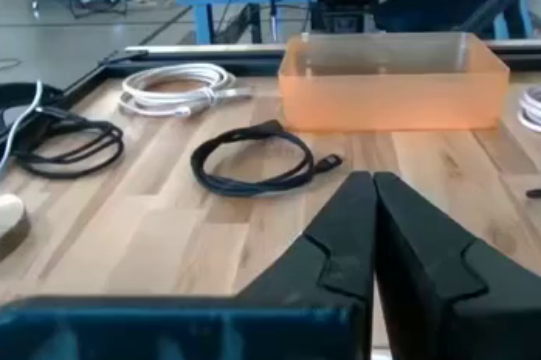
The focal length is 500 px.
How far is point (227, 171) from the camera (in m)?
0.491
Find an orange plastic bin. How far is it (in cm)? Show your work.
Pixel: (363, 81)
Edges: (279, 83), (507, 80)
Span in the image = √((507 − 279)² + (83 − 80)²) = 228 px
Actual span ≈ 24.4 cm
Distance from the camera = focal length × actual span ÷ span in the image = 500 × 24.4 ÷ 228 = 53.5 cm
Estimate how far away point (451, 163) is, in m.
0.492
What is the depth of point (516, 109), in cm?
61.4
